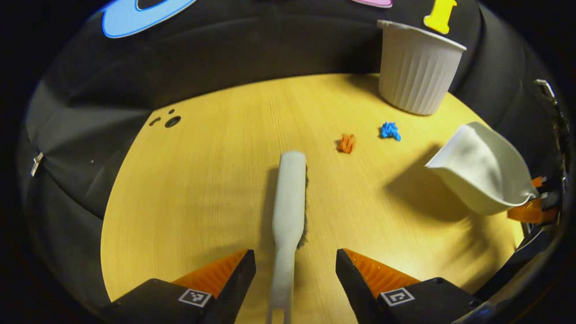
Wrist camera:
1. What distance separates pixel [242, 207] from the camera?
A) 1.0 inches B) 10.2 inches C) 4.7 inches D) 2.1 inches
B)
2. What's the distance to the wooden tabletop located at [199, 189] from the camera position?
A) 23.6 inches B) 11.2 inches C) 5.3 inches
B)
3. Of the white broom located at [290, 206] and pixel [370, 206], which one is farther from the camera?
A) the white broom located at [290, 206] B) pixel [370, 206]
B)
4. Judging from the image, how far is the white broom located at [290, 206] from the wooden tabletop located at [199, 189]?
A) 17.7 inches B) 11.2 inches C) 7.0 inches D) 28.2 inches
C)
